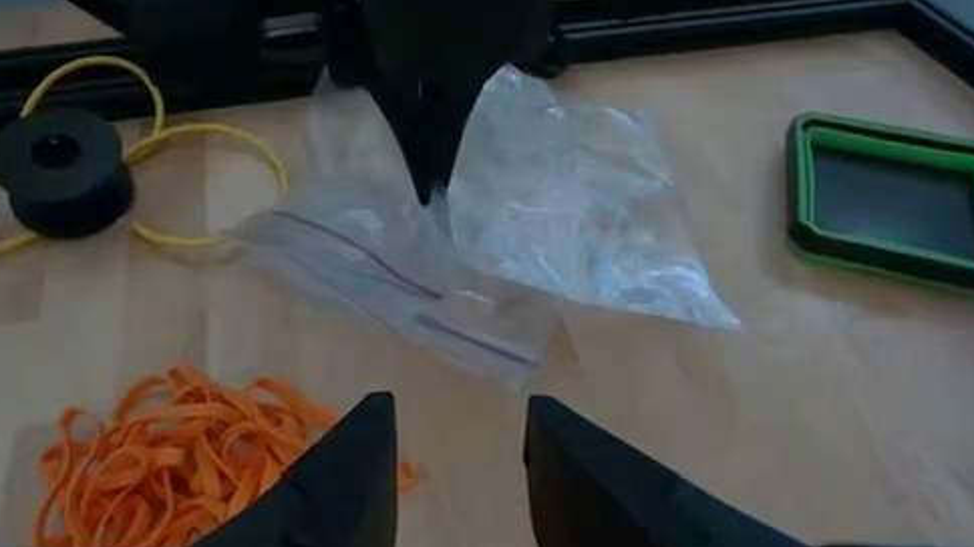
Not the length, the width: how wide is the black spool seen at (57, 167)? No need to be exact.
6 cm.

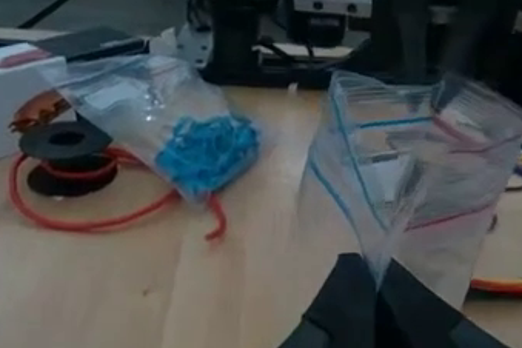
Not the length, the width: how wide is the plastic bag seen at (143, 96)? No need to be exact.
16 cm.

